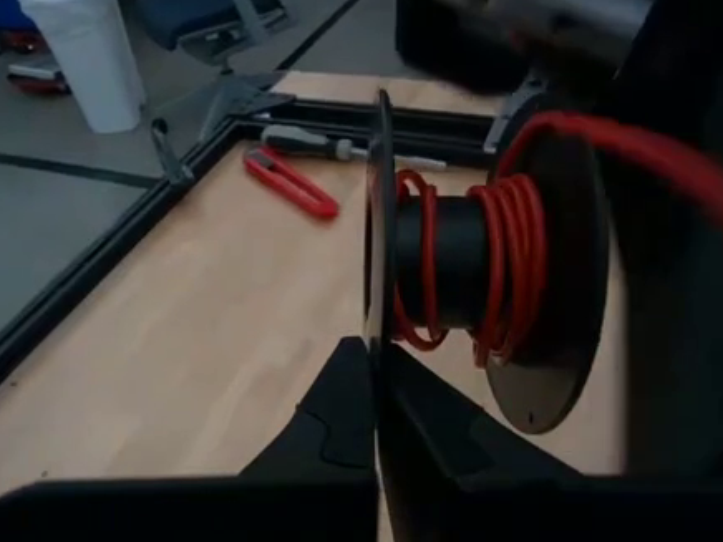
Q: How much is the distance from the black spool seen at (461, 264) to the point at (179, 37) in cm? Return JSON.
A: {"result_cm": 201.7}
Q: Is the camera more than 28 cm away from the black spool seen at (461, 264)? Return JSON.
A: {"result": false}
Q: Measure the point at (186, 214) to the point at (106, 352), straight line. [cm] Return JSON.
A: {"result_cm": 17.2}
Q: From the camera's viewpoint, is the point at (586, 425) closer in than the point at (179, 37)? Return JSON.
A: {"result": true}
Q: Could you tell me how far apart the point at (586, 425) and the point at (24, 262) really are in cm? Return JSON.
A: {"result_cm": 191.0}
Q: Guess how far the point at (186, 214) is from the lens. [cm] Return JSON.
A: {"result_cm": 52.4}
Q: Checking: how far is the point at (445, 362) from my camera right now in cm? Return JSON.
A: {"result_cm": 37.5}
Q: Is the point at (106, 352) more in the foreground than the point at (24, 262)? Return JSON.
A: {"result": true}
